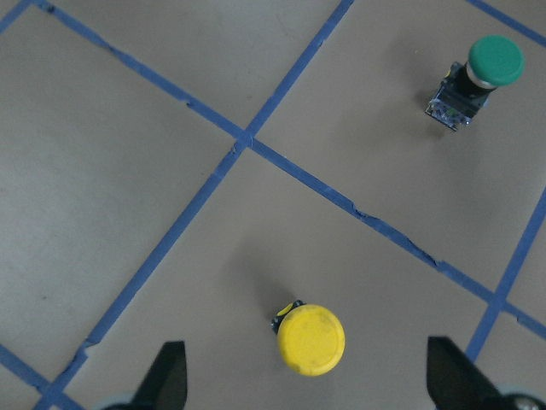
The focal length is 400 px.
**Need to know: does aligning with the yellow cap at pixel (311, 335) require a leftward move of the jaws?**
No

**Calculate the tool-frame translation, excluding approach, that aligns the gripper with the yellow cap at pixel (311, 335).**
Right by 1.0 cm, down by 2.9 cm

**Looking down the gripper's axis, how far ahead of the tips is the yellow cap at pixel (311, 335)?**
7.5 cm

